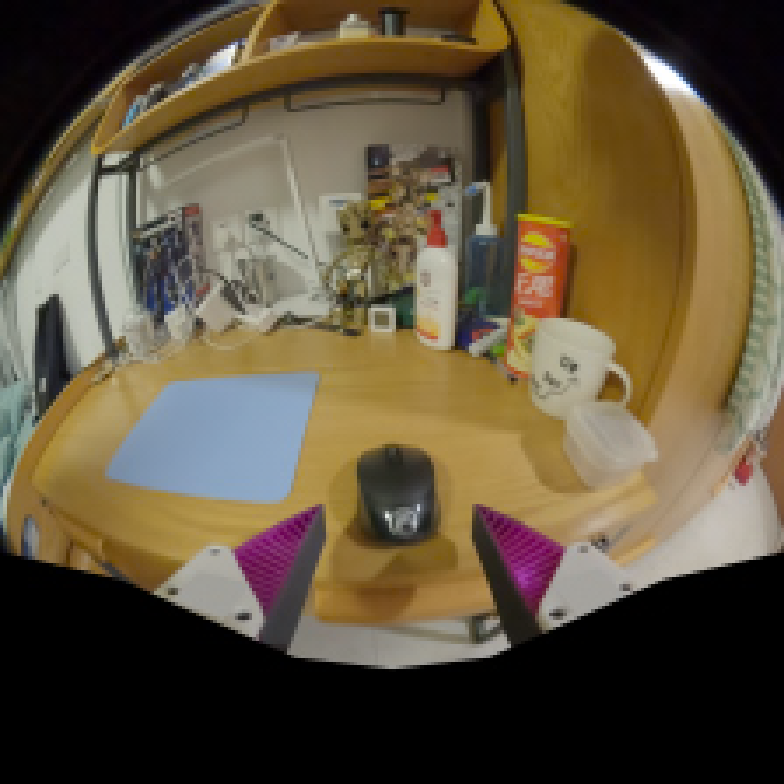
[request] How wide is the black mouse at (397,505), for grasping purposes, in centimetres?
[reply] around 4.9 cm
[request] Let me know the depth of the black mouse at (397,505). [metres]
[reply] around 0.189 m
